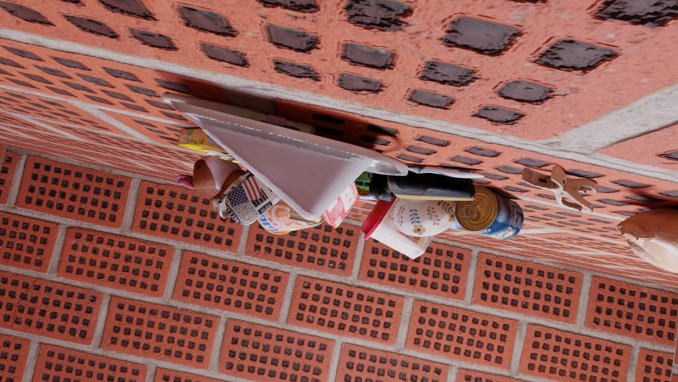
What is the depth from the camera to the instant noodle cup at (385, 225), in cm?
95.1
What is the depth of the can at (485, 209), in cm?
83.2
